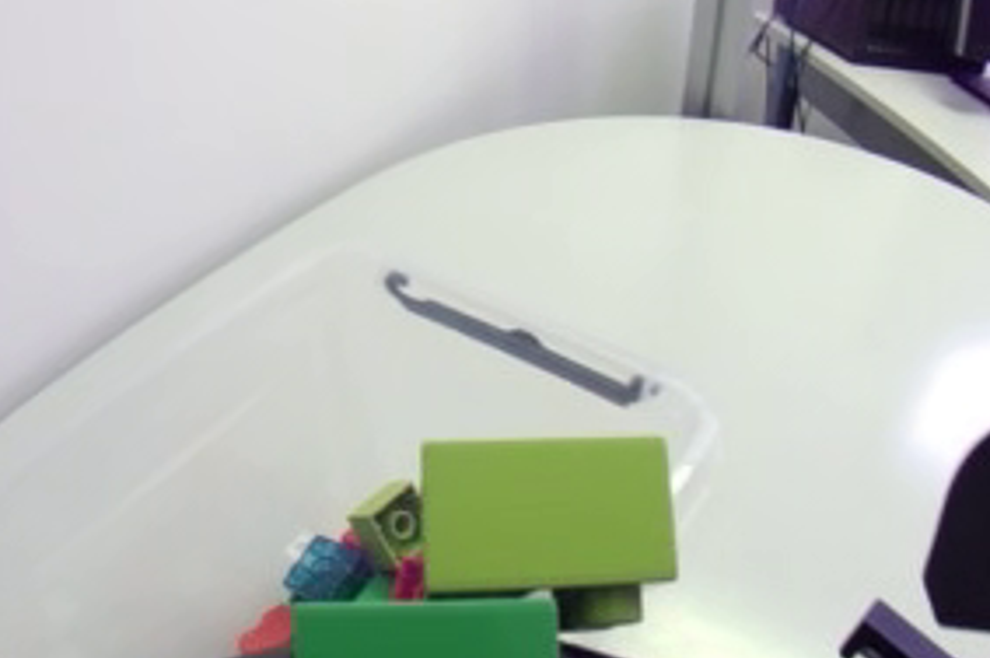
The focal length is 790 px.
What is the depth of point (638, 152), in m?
0.796
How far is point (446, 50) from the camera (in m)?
0.793
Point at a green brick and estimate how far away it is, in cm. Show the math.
Pixel: (547, 509)
Edge pixels: (428, 518), (670, 511)
Size in the image = sqrt((670 - 428)**2 + (518 - 511)**2) = 242 px
Real size ~ 3.0 cm
Distance = focal length * real size / size in the image = 790 * 3.0 / 242 = 9.8 cm
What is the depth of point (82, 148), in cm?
50.8
